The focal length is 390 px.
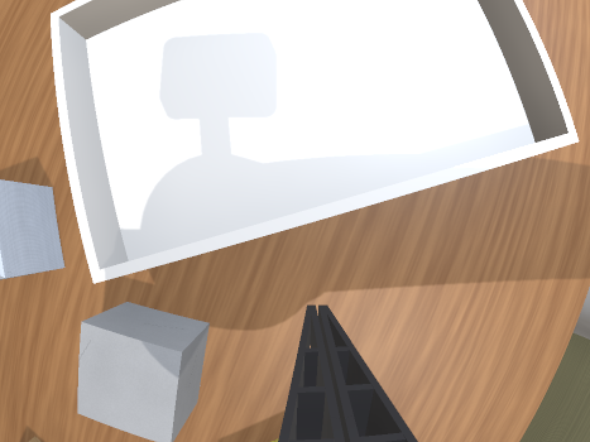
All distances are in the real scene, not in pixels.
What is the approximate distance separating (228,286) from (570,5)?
0.939 feet

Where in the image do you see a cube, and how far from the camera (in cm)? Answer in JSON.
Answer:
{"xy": [140, 370], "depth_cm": 14.4}

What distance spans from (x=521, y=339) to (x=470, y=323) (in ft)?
0.121

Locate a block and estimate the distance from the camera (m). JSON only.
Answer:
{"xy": [3, 231], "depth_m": 0.144}

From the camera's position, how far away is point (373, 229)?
0.623 ft

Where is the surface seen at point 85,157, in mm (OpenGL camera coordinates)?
(-103, 31, -169)

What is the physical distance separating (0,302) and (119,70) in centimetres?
16.6

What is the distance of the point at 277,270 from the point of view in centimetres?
19.1

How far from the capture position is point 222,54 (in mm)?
189

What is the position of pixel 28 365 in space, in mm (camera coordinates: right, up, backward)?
(-169, -94, -194)

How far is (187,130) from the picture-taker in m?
0.189

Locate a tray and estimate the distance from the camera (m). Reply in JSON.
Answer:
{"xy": [293, 82], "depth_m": 0.188}

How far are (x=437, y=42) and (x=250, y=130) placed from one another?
4.49 inches

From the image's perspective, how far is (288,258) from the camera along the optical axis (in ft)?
0.626

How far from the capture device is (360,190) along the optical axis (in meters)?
0.187

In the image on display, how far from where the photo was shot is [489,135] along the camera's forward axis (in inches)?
7.31

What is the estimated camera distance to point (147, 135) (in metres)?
0.189
